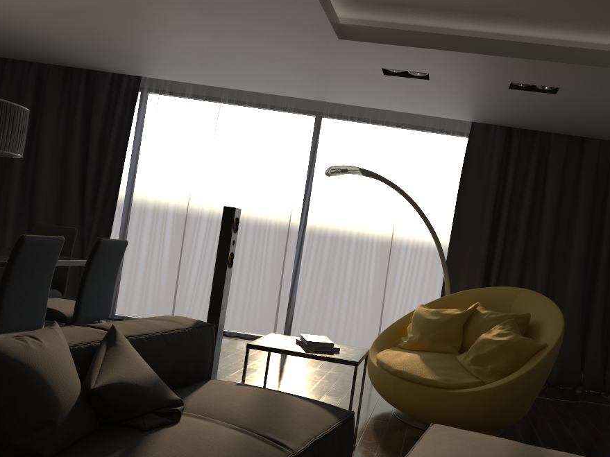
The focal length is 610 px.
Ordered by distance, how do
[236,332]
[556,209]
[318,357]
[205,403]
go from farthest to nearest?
[236,332]
[556,209]
[318,357]
[205,403]

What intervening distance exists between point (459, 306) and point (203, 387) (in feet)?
8.60

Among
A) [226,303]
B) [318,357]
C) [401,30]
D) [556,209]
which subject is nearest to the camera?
[318,357]

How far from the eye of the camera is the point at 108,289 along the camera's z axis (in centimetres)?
432

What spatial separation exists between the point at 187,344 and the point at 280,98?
13.6 ft

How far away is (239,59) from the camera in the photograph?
5035 mm

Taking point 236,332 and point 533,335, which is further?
point 236,332

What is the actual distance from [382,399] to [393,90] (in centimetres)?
255

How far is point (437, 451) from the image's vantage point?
232 centimetres

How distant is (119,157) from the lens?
667 cm

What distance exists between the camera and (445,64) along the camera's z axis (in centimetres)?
421

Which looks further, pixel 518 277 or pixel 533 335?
pixel 518 277

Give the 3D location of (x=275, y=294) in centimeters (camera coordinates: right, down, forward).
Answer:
(-31, 70, 653)

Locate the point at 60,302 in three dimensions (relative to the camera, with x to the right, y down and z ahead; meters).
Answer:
(-1.62, 0.50, 4.31)

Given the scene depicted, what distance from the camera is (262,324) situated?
652cm

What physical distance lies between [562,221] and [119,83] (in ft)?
15.7

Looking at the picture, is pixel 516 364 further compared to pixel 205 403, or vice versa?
pixel 516 364

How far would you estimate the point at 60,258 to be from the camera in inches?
181

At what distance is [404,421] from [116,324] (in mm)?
2229

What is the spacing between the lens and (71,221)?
6668 mm

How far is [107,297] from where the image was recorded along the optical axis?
432cm

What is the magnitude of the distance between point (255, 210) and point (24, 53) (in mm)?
2613

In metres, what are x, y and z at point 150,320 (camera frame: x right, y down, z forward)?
(-0.72, 0.43, 2.97)
